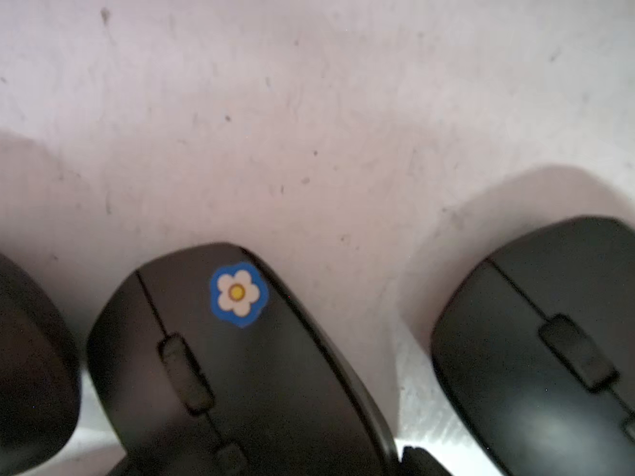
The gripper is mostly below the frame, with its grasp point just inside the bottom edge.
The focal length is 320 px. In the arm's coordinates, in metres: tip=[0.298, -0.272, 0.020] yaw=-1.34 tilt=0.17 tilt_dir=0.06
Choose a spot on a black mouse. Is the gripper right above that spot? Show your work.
Black mouse: at (583, 343)
Going straight down, the gripper lands at: (277, 466)
Error right in the picture ≈ 0.068 m
Error up in the picture ≈ 0.044 m
Picture right, in the arm's axes = (cos(yaw), sin(yaw)) = (cos(-1.34), sin(-1.34)) = (0.229, -0.973)
Picture up, in the arm's axes = (-sin(yaw), cos(yaw)) = (0.973, 0.229)
Move = error right · picture right + error up · picture up = 0.068 · (0.229, -0.973) + 0.044 · (0.973, 0.229) = (0.058, -0.056) m
Target = tip + move = (0.298, -0.272) + (0.058, -0.056) = (0.356, -0.328) m
Length of the move = √(0.058² + (-0.056)²) = 0.081 m
Lined up (within 0.02 m)? 0.081 ≥ 0.02, so no
